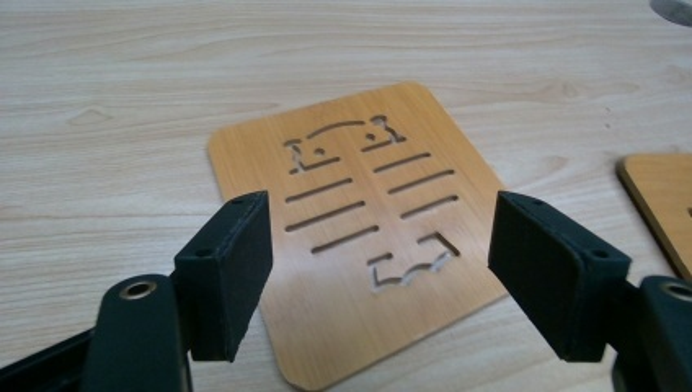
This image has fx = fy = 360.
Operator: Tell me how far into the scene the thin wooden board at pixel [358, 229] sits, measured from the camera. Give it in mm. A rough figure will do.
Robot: about 173 mm
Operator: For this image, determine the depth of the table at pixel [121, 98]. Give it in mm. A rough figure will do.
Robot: about 203 mm
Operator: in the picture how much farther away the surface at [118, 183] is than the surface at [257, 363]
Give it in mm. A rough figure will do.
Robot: about 36 mm
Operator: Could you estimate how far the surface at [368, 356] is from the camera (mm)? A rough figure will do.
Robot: about 141 mm
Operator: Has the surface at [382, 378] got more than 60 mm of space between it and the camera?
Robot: yes
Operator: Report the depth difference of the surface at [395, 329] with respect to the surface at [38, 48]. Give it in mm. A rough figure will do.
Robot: about -70 mm
